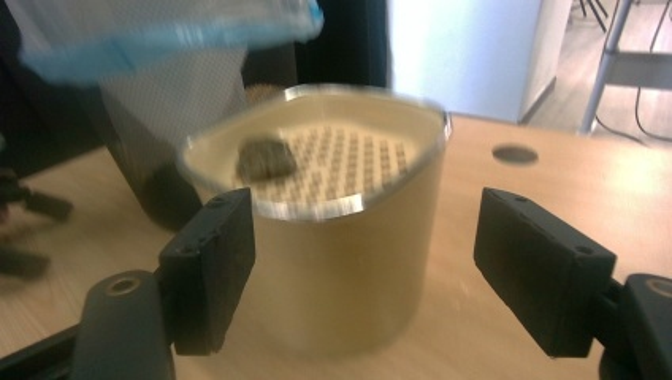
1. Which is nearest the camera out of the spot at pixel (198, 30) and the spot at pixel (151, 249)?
The spot at pixel (198, 30)
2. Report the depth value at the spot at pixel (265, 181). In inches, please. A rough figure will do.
9 inches
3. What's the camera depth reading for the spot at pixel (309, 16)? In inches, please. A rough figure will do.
12 inches
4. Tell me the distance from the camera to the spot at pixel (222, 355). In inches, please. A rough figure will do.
9 inches
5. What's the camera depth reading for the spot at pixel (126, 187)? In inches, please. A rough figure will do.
17 inches
